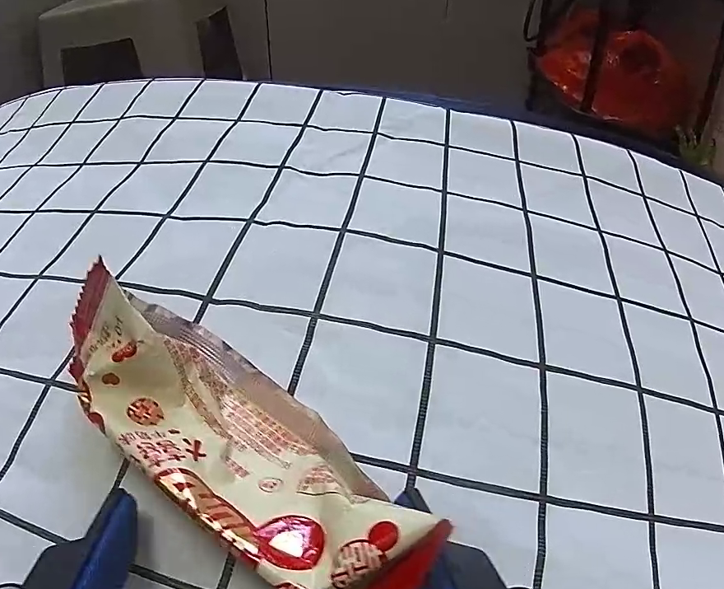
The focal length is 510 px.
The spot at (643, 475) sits 5.2 in from the camera.
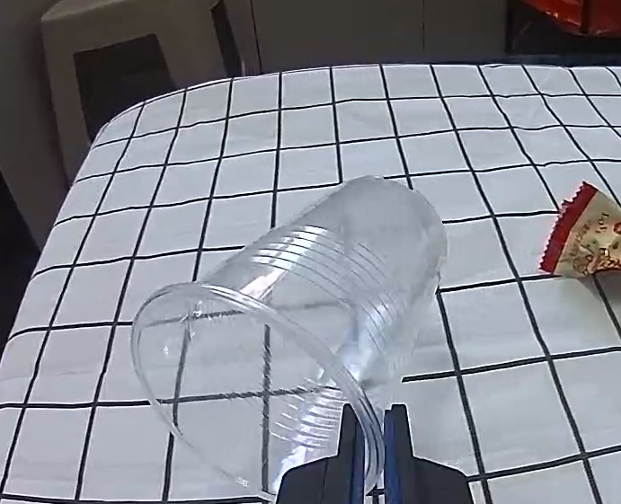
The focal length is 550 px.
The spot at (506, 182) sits 11.9 in from the camera.
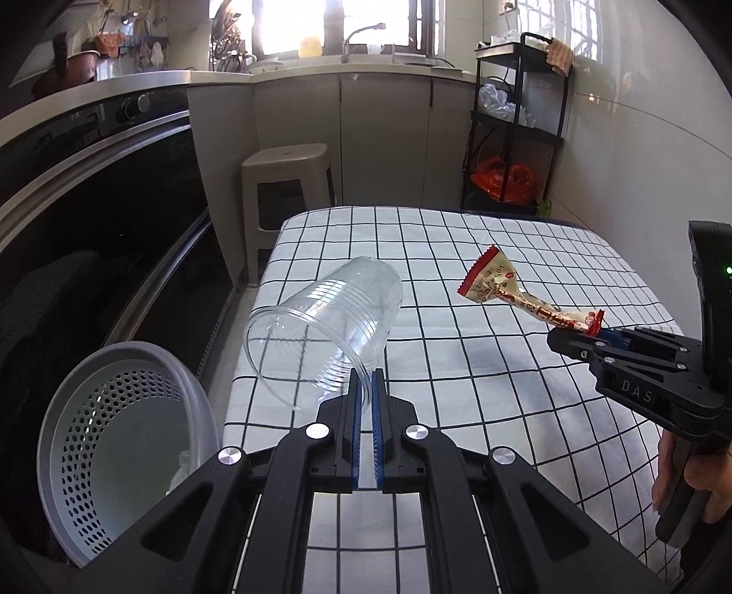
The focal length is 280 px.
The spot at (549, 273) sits 14.1 in from the camera.
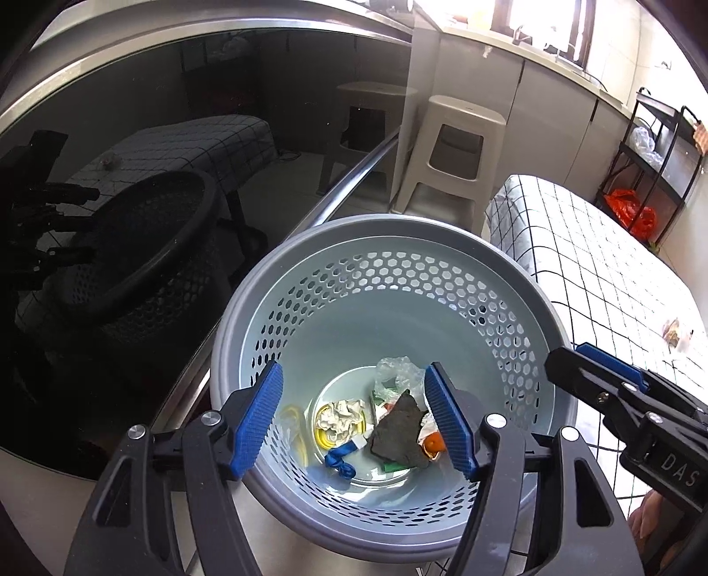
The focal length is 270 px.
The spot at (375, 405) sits 13.8 in from the camera.
